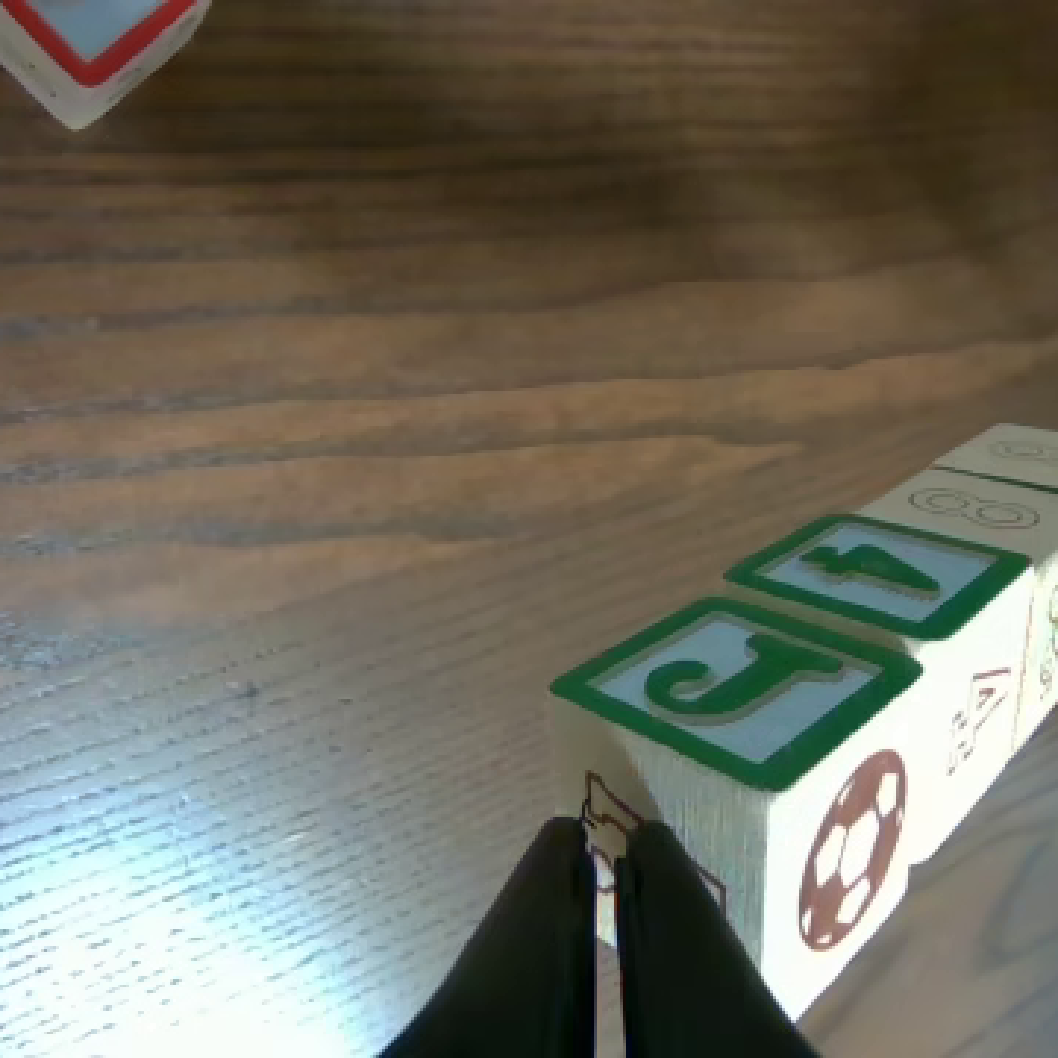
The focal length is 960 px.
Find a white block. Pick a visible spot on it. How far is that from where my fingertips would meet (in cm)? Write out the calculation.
Where the fingertips would meet: at (599, 868), depth: about 9.5 cm
White block: at (736, 724), depth: about 9.0 cm
Ahead = object depth - fingertip depth = 9.0 - 9.5 = -0.5 cm
Right of the fingertips: about 1.3 cm
Down from the fingertips: about -1.5 cm
Distance = sqrt(ahead^2 + right^2 + down^2) = sqrt((-0.5)^2 + 1.3^2 + (-1.5)^2) = 2.0 cm
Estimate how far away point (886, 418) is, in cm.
29.6
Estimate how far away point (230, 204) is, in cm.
18.8
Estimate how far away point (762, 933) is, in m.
0.086
